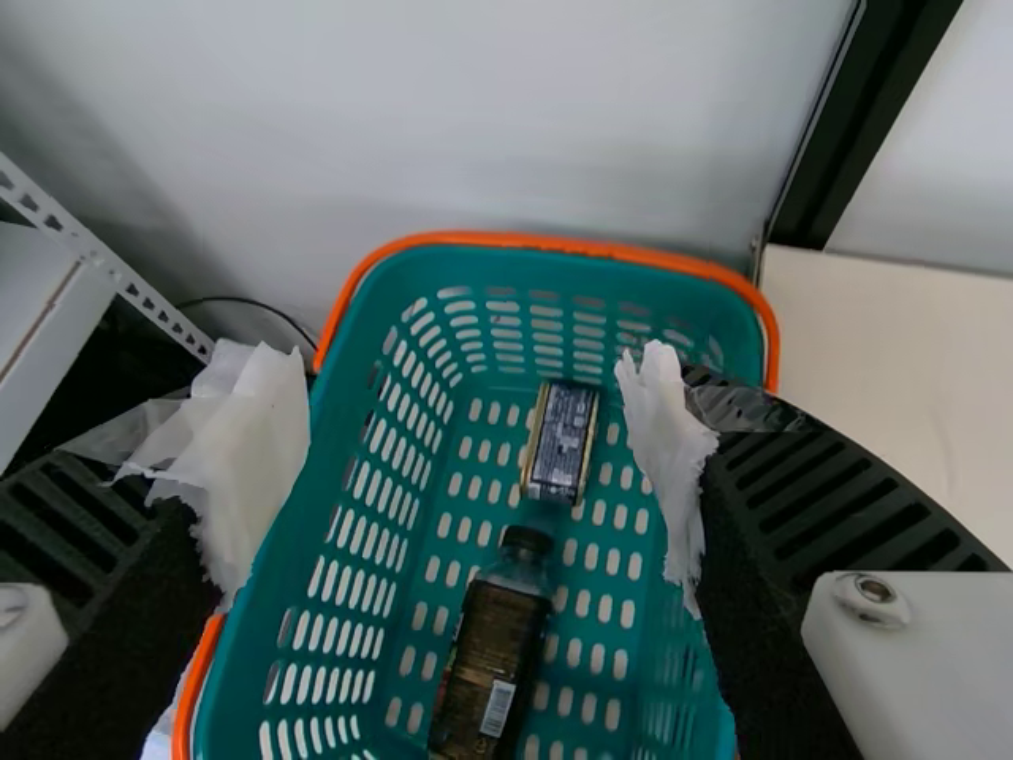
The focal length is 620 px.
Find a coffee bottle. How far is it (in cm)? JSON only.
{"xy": [491, 665], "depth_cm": 41.9}
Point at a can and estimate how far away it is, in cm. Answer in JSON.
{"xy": [562, 442], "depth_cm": 49.9}
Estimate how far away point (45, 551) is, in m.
0.08
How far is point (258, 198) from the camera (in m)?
0.70
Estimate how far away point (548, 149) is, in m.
0.51
